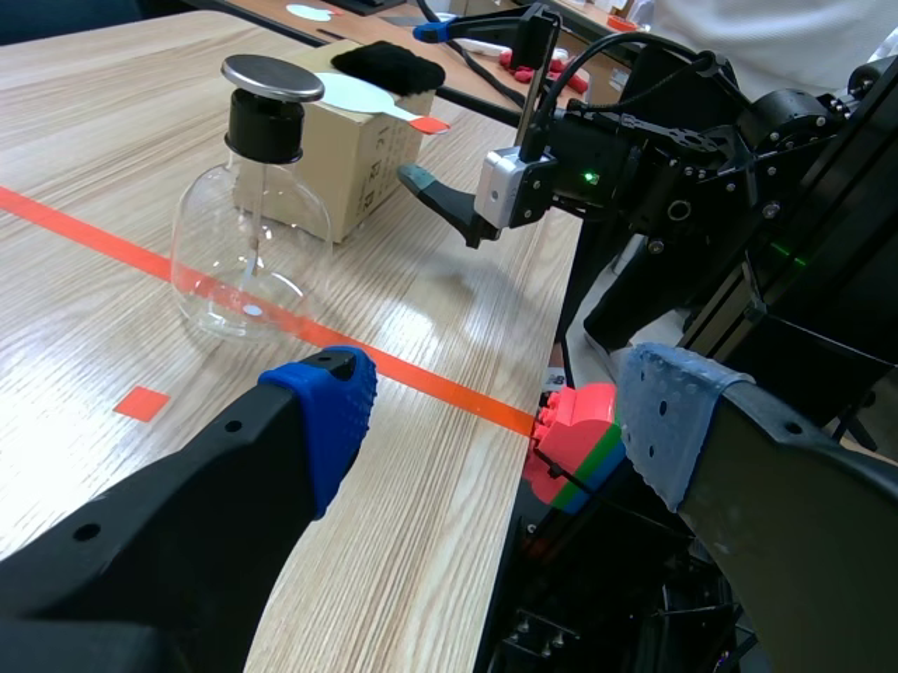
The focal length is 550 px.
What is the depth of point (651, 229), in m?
0.37
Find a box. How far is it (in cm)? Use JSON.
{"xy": [354, 153], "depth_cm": 39.7}
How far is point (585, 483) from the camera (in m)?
0.35
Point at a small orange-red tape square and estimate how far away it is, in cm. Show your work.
Location: (142, 403)
Endpoints: (125, 397), (160, 410)
Size in pixels = sqrt((160 - 125)^2 + (410 - 397)^2) = 37 px
Physical size ≈ 2.0 cm
Distance from the camera = focal length * physical size / size in pixels = 550 * 2.0 / 37 = 29.7 cm
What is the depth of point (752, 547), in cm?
9.2
